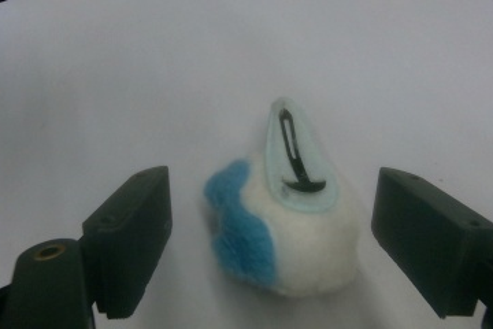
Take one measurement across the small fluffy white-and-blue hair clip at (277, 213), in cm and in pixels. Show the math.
True span ≈ 6.2 cm
Endpoints: (241, 157), (328, 292)
Span in pixels = sqrt((328 - 241)^2 + (292 - 157)^2) = 161 px
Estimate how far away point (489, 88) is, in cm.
16.7
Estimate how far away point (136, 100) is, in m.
0.194
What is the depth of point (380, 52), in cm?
19.2
